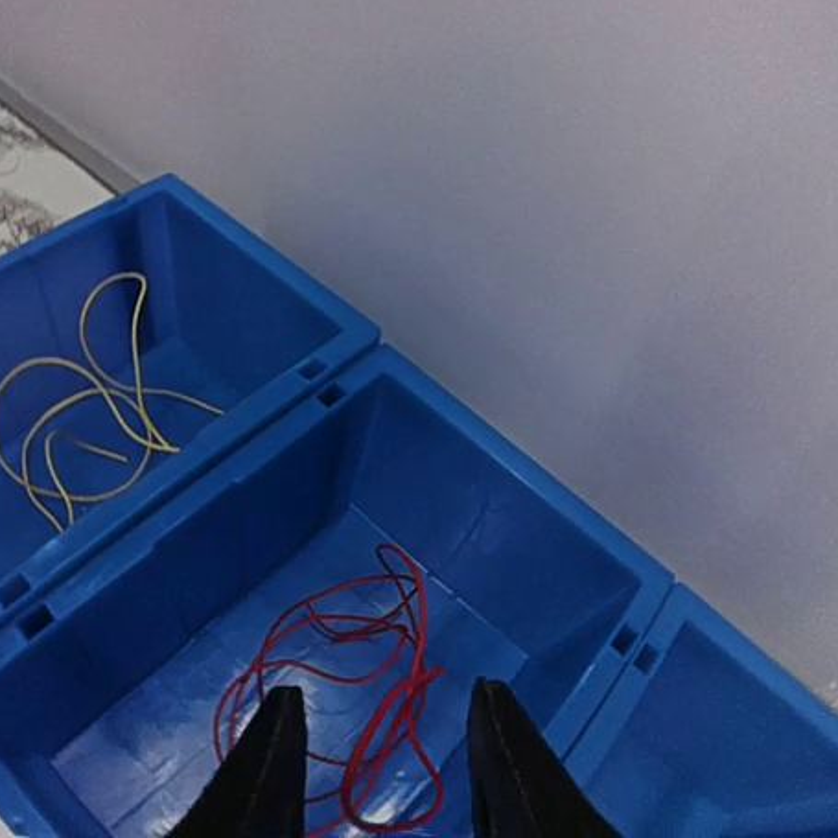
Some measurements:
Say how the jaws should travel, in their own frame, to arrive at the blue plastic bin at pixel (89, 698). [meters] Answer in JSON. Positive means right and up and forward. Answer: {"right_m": -0.122, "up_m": -0.124, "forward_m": 0.084}
